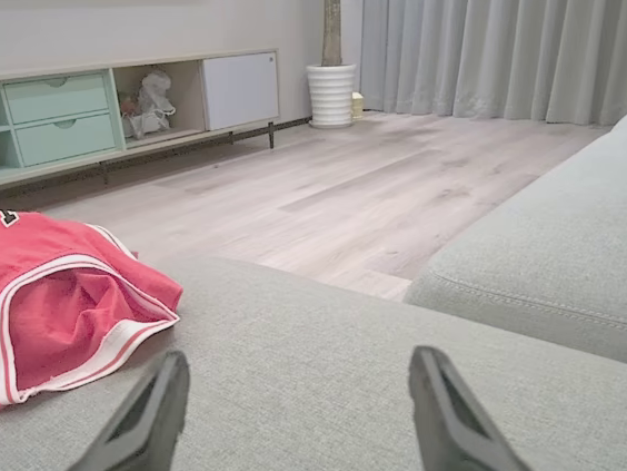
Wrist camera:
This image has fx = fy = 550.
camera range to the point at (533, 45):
367.5 cm
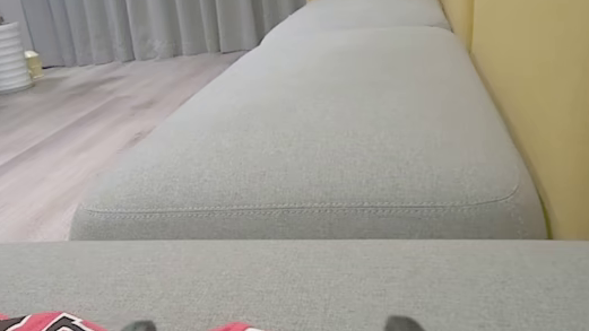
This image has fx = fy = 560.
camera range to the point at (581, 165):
57.0 cm
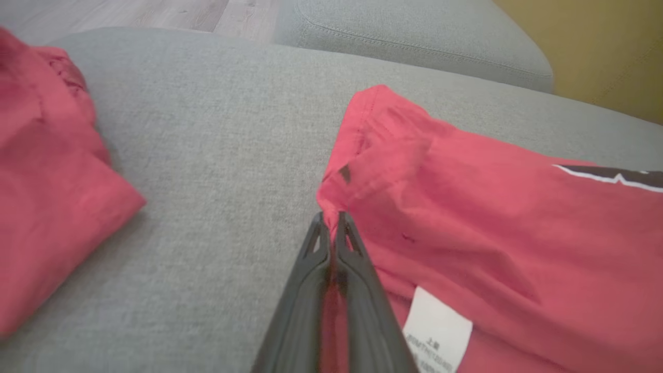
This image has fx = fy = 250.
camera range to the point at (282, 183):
14.6 cm
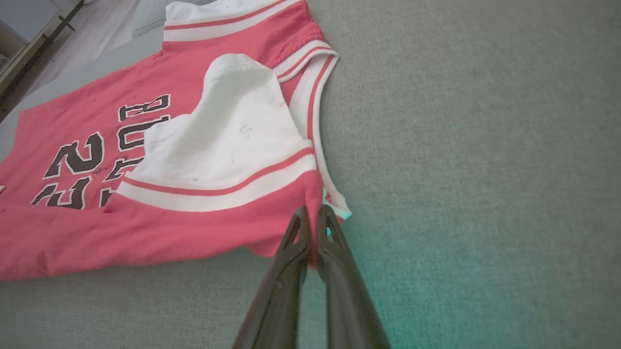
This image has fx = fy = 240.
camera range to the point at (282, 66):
18.5 cm
